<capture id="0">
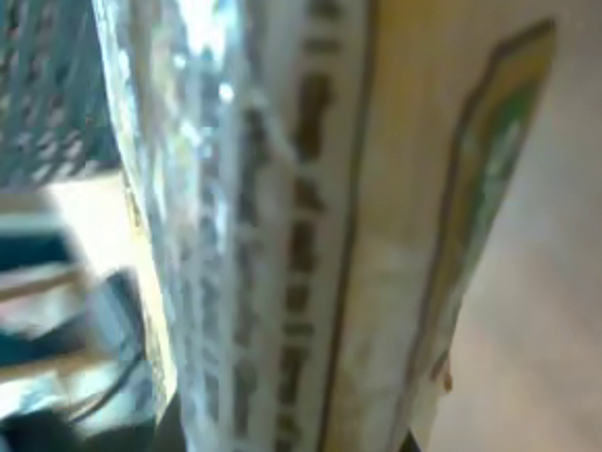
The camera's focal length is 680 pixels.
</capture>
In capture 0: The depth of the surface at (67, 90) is 53.5 centimetres.
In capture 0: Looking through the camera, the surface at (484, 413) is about 38.2 centimetres away.
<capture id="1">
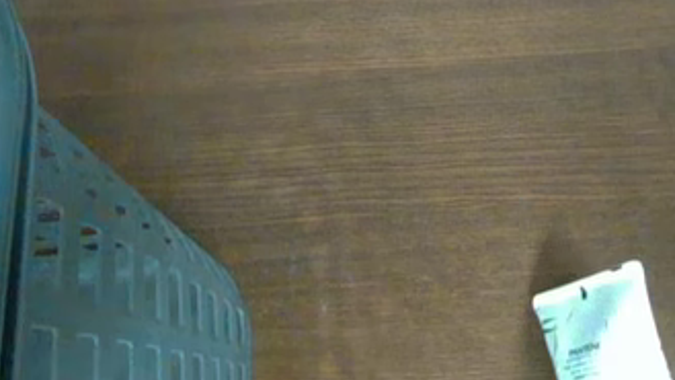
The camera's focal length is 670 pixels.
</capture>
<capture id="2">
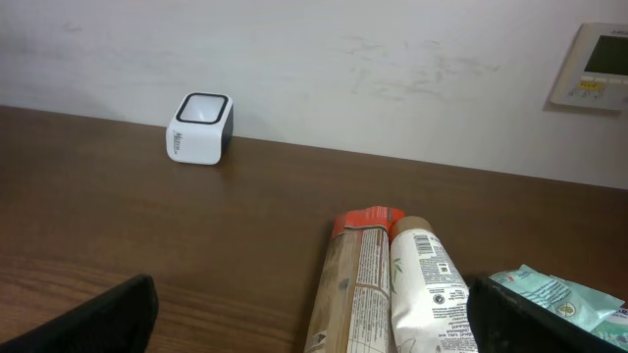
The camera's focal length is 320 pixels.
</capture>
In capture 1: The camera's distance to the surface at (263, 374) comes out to 42.9 centimetres.
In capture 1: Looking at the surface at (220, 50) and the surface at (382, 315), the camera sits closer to the surface at (382, 315).
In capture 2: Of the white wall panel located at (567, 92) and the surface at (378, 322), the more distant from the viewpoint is the white wall panel located at (567, 92).
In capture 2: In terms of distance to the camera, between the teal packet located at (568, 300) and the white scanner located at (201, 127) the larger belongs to the white scanner.
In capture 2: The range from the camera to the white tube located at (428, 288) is 23.7 centimetres.
